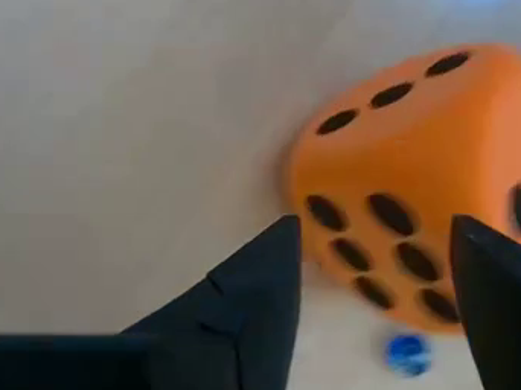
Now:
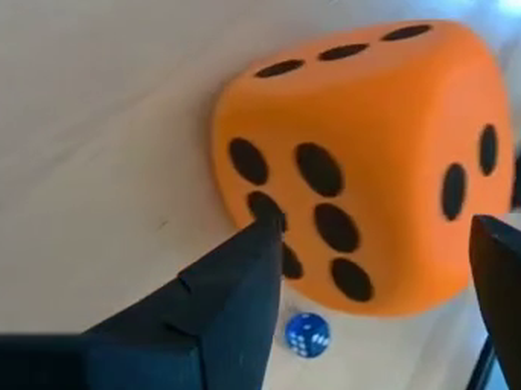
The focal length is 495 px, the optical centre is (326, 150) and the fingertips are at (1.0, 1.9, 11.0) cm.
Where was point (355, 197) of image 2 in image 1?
[430, 230]
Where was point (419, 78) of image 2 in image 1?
[467, 109]
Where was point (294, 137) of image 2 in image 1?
[363, 188]
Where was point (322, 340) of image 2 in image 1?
[422, 359]
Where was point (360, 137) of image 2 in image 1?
[426, 175]
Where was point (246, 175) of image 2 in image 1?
[327, 226]
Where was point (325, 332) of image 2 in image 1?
[423, 353]
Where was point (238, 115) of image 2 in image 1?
[308, 174]
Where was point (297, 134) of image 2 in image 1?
[365, 185]
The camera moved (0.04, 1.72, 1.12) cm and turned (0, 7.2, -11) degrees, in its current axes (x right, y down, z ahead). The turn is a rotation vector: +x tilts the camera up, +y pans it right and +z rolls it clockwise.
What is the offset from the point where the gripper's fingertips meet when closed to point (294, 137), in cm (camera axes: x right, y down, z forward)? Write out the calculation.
Match in image 1: (363, 188)
Lens distortion: small
With the camera's turn undone = (363, 188) rotated by (0, -7.2, 11) degrees = (293, 188)
Shift in y = 188 - 137 = 51 px
Pixels from centre = 188 - 150 = 38 px
Depth = (focal length · move down - pixels from centre · move ahead) / shift = (495 · 1.72 - 38 · 1.12) / 51 = (851.4 - 42.56) / 51 = 808.84 / 51 = 15.9 cm
Right of the camera = (x - centre x) · depth / focal length = (294 - 326) · 15.9 / 495 = -1.0 cm
Down from the camera = (y - centre y) · depth / focal length = (137 - 150) · 15.9 / 495 = -0.4 cm
Offset = (right, down, depth) - fingertips = (-1.0, -0.4, 15.9) - (1.0, 1.9, 11.0) = (-2.0, -2.3, 4.9) cm
Between the fingers? no
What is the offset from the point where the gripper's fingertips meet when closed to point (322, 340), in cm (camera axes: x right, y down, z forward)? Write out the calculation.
Match in image 1: (422, 359)
Lens distortion: small
With the camera's turn undone = (422, 359) rotated by (0, -7.2, 11) degrees = (318, 365)
Shift in y = 365 - 340 = 25 px
Pixels from centre = 365 - 150 = 215 px
Depth = (focal length · move down - pixels from centre · move ahead) / shift = (495 · 1.72 - 215 · 1.12) / 25 = (851.4 - 240.8) / 25 = 610.6 / 25 = 24.4 cm
Right of the camera = (x - centre x) · depth / focal length = (322 - 326) · 24.4 / 495 = -0.2 cm
Down from the camera = (y - centre y) · depth / focal length = (340 - 150) · 24.4 / 495 = 9.4 cm
Offset = (right, down, depth) - fingertips = (-0.2, 9.4, 24.4) - (1.0, 1.9, 11.0) = (-1.2, 7.5, 13.4) cm
Between the fingers? no
